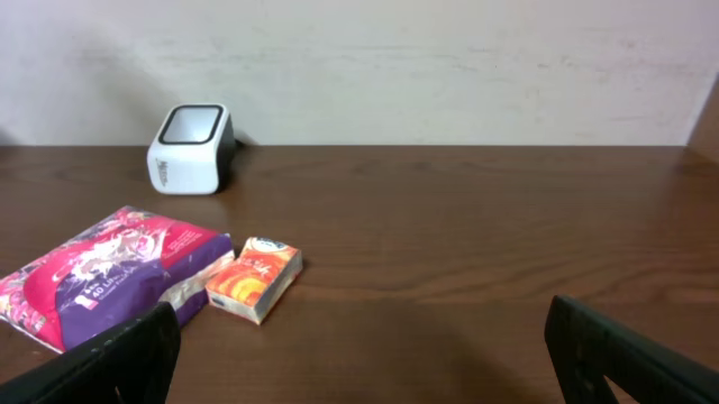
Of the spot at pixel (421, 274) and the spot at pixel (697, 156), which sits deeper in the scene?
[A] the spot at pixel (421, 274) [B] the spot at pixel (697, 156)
B
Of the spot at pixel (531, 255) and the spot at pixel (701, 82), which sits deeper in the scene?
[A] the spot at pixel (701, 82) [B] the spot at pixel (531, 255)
A
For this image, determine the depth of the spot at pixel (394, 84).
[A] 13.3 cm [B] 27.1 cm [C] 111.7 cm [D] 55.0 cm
D
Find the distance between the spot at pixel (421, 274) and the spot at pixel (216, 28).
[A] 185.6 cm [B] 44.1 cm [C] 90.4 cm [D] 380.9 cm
B
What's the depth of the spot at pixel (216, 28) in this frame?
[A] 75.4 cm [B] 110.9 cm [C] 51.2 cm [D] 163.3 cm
C
